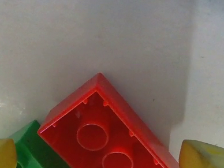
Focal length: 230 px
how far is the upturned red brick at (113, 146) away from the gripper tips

~8 millimeters.

